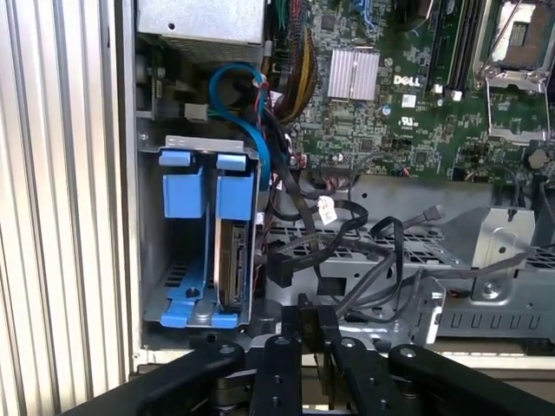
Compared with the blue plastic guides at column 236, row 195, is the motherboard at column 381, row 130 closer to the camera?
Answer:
nope
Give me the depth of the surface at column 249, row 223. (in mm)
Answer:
217 mm
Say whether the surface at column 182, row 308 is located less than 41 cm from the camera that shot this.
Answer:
yep
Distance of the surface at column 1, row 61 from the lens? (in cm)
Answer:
31.3 cm
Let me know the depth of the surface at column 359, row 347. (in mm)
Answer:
109 mm
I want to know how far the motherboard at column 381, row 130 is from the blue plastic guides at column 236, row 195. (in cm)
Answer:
19.5 cm
